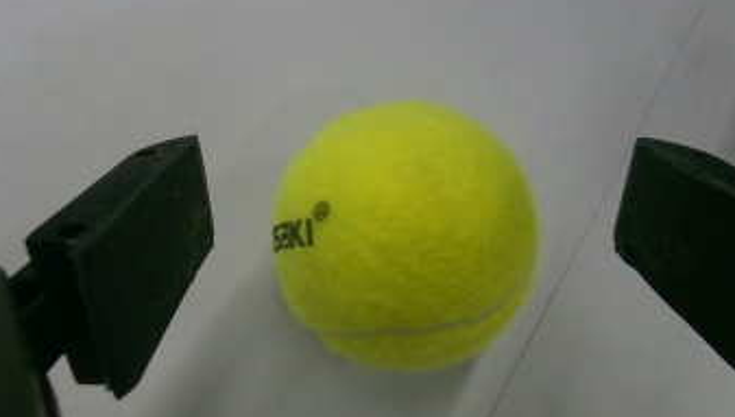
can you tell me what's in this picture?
a yellow tennis ball with some dark lettering sits on a pale surface between the dark jaws of a gripper.
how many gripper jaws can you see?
there are two gripper jaws in view.
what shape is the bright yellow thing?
round, like a sphere
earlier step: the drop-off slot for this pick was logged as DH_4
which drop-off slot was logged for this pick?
the drop-off slot was logged as DH_4.
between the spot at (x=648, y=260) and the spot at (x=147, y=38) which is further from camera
The spot at (x=147, y=38)
